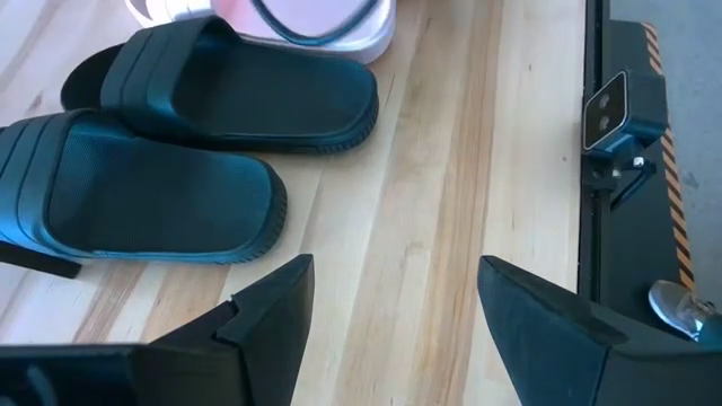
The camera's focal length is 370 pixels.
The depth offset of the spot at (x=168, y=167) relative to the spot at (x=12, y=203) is 5.0 centimetres.
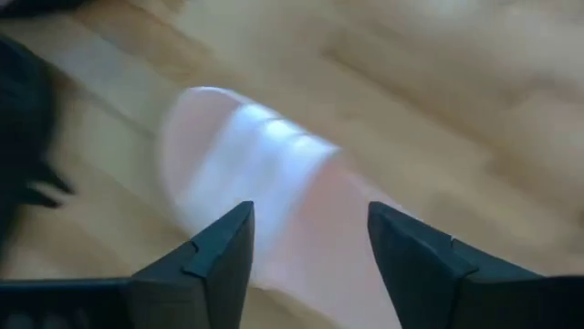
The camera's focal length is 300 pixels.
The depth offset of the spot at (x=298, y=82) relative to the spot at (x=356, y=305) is 3.2 centimetres.
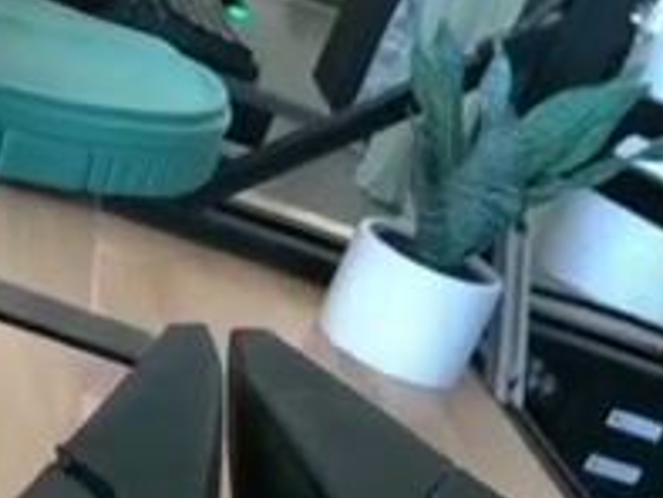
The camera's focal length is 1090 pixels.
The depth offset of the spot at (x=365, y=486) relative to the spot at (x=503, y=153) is -63.7 centimetres.
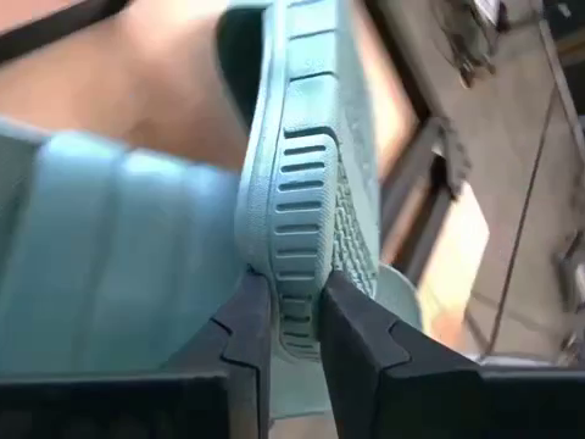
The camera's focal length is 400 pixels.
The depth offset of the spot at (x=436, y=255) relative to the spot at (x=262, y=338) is 33.5 centimetres.
